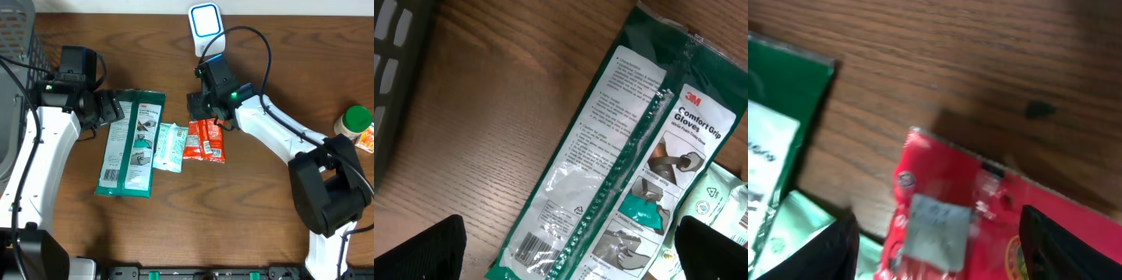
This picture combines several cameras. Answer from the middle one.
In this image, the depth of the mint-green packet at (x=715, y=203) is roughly 234 millimetres.
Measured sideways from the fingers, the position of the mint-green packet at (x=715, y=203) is 137 millimetres right.
